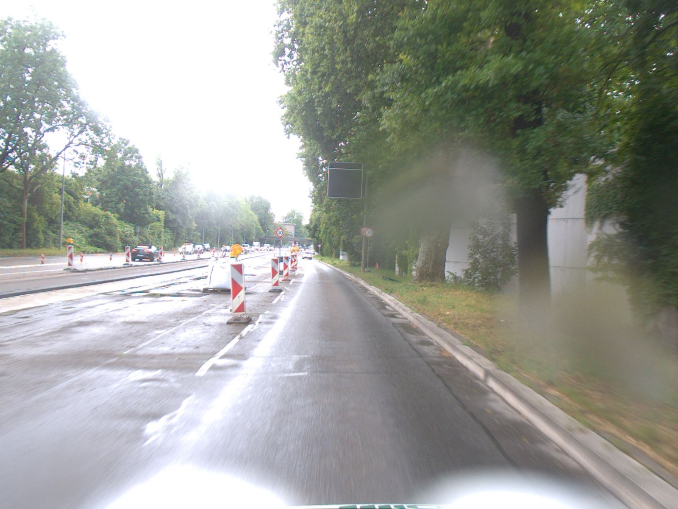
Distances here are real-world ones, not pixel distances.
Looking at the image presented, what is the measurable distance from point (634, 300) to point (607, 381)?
25.2ft

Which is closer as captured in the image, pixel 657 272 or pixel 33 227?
pixel 657 272

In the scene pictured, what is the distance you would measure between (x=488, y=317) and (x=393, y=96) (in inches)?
193

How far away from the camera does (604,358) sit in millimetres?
8757

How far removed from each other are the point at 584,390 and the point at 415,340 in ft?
16.2

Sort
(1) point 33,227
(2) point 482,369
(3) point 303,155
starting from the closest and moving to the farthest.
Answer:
(2) point 482,369 < (3) point 303,155 < (1) point 33,227

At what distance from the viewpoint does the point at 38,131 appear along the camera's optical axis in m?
56.6

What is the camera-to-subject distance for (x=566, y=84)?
12.5 meters

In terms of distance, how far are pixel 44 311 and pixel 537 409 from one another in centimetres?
1321

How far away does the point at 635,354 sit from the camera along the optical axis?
10.0 m

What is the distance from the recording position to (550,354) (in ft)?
30.0

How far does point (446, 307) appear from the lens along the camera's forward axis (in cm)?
1641

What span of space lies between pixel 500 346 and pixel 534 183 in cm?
296

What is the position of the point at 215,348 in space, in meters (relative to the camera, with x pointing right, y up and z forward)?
(-1.92, -1.39, 10.71)

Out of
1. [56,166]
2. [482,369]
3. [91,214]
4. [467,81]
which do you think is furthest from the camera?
[91,214]

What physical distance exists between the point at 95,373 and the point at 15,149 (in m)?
49.2

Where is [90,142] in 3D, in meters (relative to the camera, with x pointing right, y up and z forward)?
(-21.62, 9.26, 60.09)

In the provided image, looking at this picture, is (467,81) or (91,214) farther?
(91,214)

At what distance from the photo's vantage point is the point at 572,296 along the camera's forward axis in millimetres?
19119

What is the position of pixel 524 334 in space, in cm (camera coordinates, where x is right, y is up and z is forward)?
(300, -122, 1097)

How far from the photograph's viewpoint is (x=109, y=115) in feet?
195

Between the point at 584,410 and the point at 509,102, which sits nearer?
the point at 584,410

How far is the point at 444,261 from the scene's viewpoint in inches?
1252
